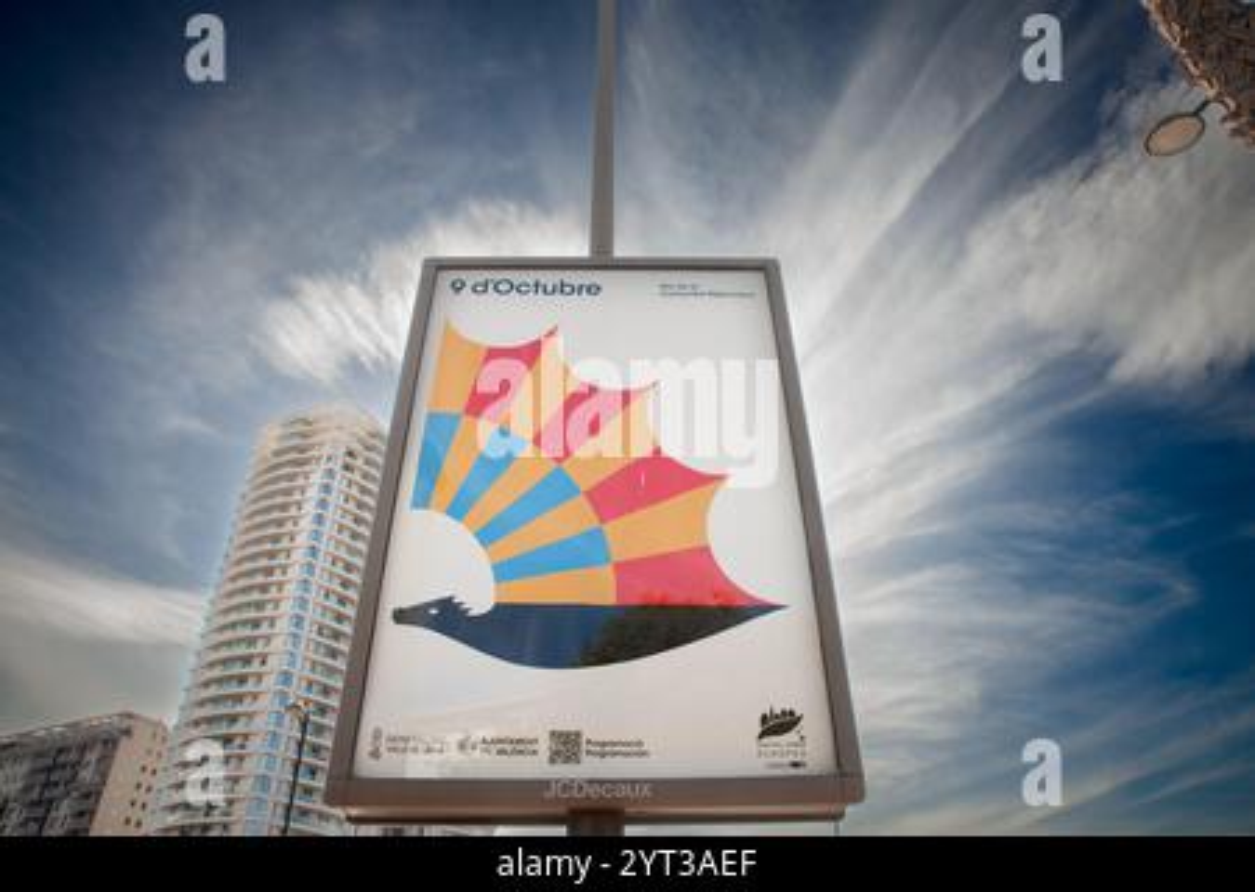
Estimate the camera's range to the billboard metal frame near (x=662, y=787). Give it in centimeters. 252.4
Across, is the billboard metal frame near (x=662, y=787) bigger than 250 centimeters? No
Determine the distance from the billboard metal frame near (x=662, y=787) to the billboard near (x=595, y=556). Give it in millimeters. 874
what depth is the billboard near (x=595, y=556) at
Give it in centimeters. 303.7
